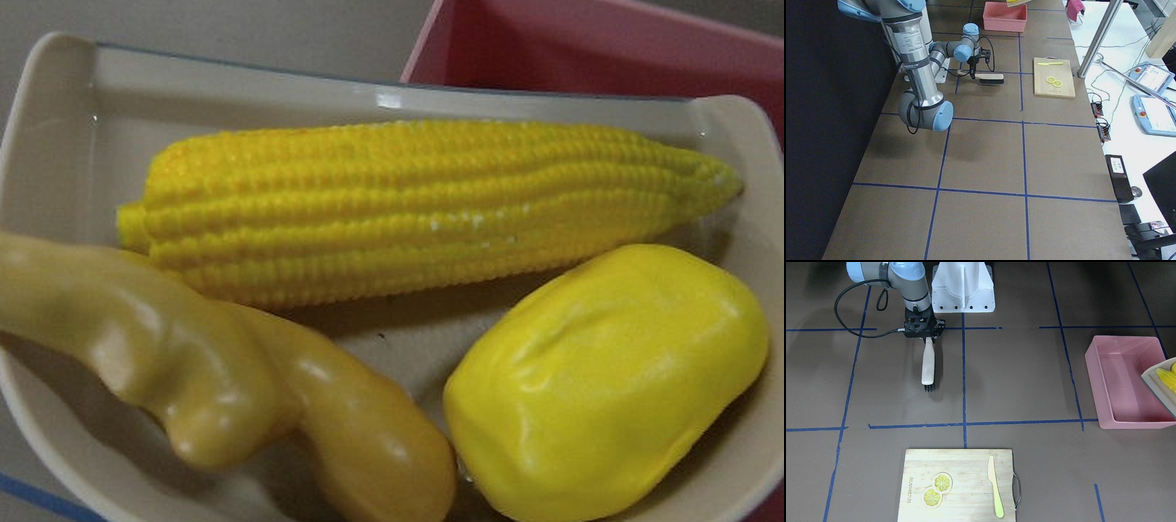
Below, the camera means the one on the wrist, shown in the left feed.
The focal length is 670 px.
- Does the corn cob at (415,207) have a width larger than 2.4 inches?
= No.
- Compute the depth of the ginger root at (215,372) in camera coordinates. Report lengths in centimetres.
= 14.4
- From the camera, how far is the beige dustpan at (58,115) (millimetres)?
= 203
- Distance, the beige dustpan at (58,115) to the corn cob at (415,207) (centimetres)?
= 11.7
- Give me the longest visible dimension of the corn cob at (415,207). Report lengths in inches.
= 7.2
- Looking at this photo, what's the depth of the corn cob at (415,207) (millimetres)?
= 173
